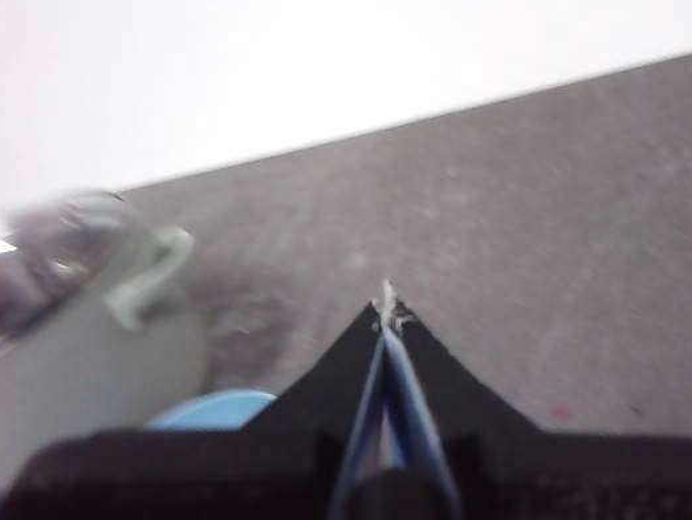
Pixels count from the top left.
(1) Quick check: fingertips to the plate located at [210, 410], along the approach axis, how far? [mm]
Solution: Around 150 mm
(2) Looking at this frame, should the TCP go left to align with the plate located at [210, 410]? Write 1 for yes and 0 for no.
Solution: 1
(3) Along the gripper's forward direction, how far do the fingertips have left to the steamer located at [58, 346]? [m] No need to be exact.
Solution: Around 0.14 m
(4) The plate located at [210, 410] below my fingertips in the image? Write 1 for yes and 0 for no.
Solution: 1
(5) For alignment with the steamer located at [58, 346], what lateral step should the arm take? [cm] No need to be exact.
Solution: Left 17 cm
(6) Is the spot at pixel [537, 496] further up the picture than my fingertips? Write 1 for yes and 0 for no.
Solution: 0
